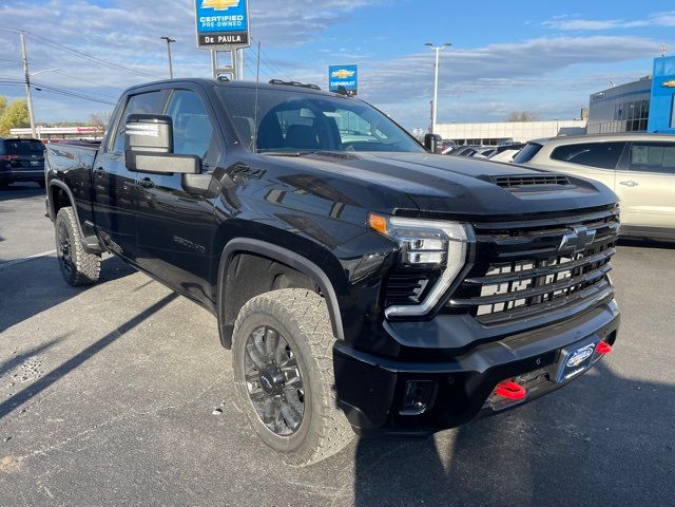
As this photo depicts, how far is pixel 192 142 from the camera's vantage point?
3648mm

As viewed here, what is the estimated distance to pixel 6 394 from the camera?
11.5 ft

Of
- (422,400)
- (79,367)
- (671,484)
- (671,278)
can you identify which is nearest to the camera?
(422,400)

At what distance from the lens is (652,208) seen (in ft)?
24.6

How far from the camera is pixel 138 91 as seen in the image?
15.1 ft

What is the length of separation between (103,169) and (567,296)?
3866mm

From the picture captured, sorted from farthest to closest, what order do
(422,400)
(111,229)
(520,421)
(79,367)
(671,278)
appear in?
(671,278) > (111,229) > (79,367) > (520,421) > (422,400)

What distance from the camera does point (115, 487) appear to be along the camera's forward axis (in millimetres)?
2588

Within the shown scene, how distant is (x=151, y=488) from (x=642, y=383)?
320 centimetres

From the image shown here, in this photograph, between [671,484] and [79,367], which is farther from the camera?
[79,367]

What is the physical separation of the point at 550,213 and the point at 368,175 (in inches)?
33.2

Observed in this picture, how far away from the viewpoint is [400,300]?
86.0 inches

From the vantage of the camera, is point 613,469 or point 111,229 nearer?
point 613,469

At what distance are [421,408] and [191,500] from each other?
1.17 m

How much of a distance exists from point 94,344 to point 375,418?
2953mm

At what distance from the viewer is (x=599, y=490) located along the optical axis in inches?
103

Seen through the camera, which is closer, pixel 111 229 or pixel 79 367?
pixel 79 367

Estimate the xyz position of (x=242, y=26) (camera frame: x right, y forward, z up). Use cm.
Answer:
(-271, 1538, 641)

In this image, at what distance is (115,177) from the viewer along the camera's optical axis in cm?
443

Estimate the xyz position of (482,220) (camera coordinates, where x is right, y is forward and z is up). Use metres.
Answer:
(0.60, 2.24, 0.14)

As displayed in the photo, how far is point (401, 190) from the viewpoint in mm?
2281

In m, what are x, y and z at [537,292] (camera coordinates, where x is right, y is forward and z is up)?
(0.91, 2.48, -0.18)

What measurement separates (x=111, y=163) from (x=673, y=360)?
476cm
